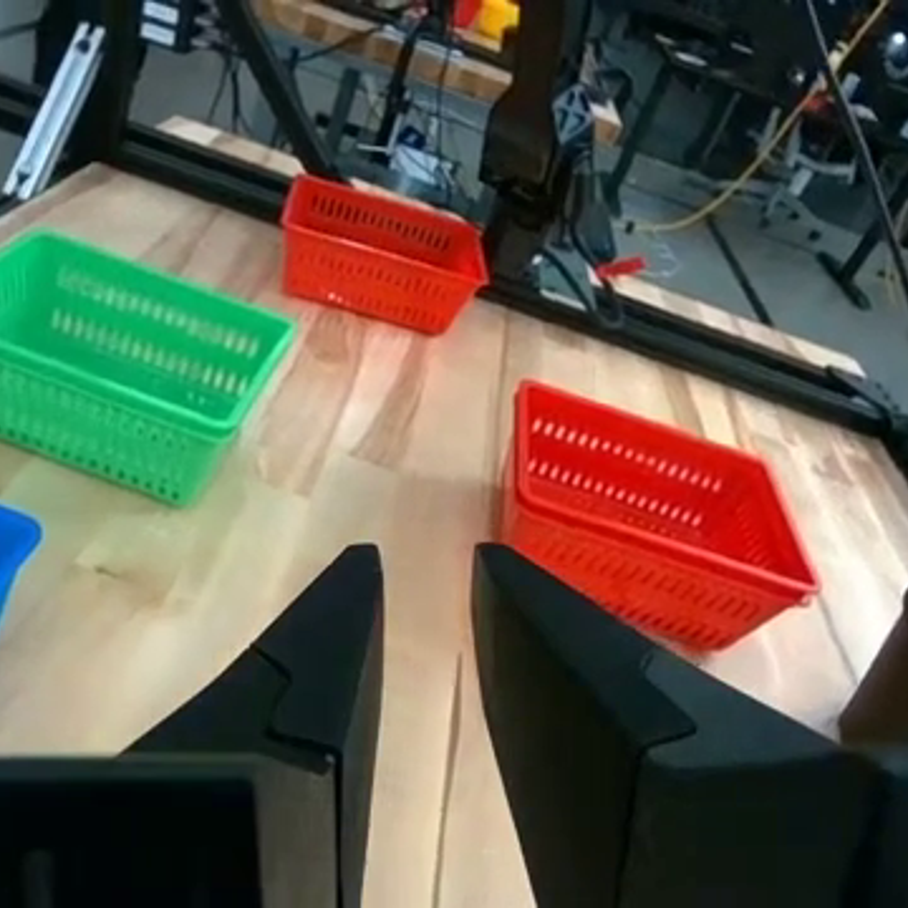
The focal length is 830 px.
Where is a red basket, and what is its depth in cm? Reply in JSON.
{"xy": [702, 518], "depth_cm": 49.2}
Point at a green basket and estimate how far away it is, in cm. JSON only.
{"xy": [112, 387], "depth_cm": 35.5}
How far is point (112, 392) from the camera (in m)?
0.36
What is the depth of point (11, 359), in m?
0.36
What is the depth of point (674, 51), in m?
3.68
